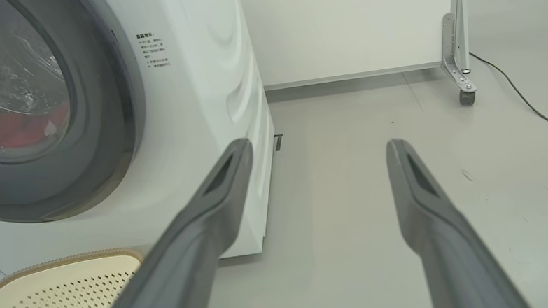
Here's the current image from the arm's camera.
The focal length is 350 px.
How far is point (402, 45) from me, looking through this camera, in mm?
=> 965
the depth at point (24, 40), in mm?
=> 462
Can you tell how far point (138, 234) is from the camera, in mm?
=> 629
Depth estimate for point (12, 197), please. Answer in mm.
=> 519
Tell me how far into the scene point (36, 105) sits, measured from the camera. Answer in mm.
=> 522
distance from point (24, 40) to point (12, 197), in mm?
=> 223
